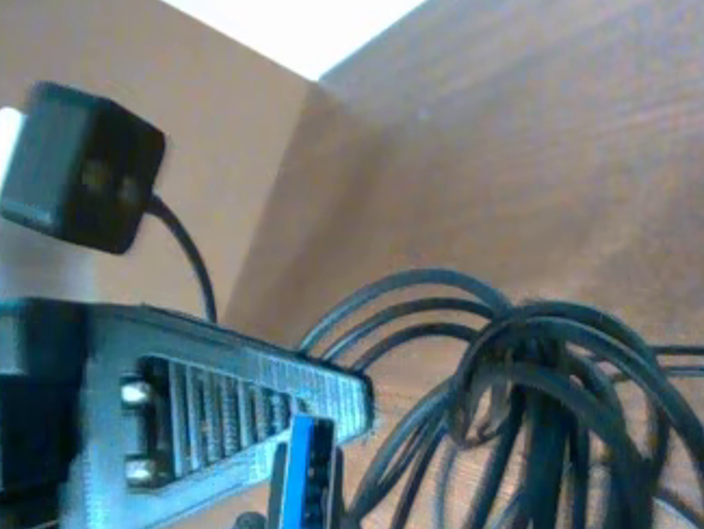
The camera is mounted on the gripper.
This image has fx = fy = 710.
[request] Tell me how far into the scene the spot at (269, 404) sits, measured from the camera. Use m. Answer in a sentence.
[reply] The distance from the camera to the spot at (269, 404) is 0.190 m.
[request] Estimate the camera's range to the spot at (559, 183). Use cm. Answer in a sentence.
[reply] The camera is separated from the spot at (559, 183) by 41.7 cm.
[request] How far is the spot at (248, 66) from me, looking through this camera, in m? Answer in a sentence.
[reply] From the lens, the spot at (248, 66) is about 0.937 m away.
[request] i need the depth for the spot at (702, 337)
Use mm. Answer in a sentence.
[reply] Seen from the camera, the spot at (702, 337) lies at a depth of 293 mm.
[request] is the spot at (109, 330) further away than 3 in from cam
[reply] Yes.
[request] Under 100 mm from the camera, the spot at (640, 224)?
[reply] No.
